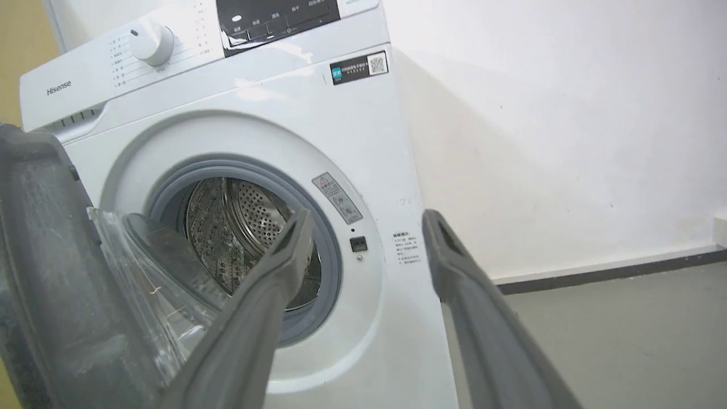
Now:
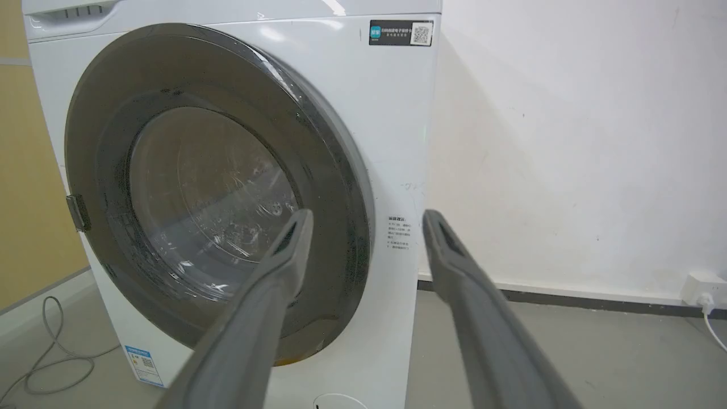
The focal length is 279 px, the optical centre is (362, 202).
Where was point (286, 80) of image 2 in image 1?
[270, 134]
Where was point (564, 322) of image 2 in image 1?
[603, 297]
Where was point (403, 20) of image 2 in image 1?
[358, 56]
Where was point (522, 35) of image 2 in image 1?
[478, 36]
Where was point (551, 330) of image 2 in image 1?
[593, 308]
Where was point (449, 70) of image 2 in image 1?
[420, 85]
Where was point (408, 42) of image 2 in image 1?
[367, 74]
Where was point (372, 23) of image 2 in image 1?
[332, 66]
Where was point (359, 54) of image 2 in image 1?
[327, 94]
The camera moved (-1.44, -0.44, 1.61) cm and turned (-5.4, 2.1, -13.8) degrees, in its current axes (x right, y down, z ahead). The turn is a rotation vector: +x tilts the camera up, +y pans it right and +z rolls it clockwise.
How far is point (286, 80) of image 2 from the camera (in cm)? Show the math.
In image 1: (270, 134)
Lens distortion: small
Without the rotation = (270, 134) rotated by (5.4, -2.1, 13.8) degrees = (279, 82)
Disparity in x = 279 - 286 = -7 px, too small to triangulate
Depth by eye ≈ 29.6 cm
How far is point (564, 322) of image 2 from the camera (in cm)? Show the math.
In image 1: (603, 297)
Lens distortion: too large to triangulate
Depth by eye ≈ 84.9 cm
